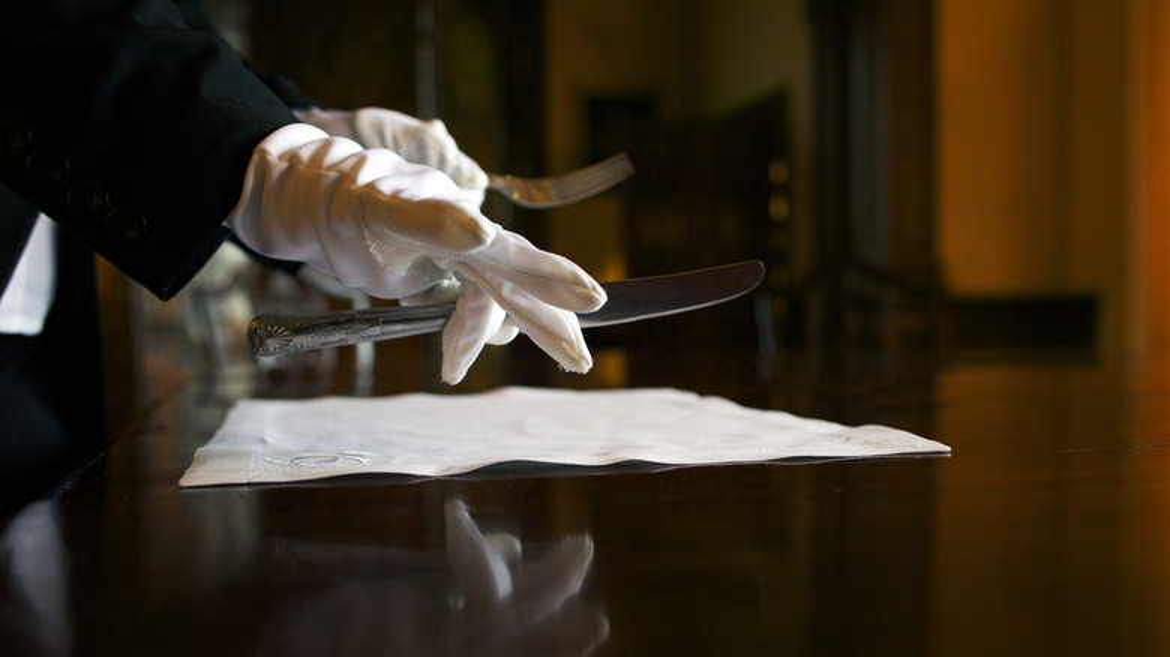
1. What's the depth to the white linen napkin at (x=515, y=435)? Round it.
70cm
